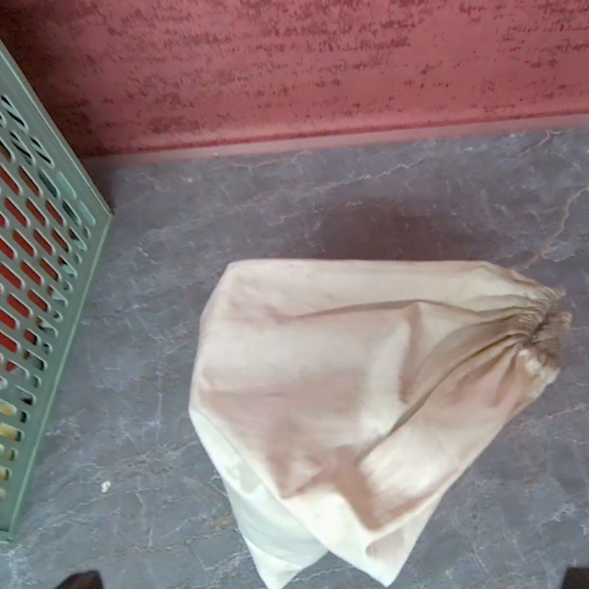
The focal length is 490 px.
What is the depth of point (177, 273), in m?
0.415
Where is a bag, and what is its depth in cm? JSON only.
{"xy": [365, 370], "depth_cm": 25.6}
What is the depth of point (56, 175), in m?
0.359
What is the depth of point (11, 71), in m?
0.308
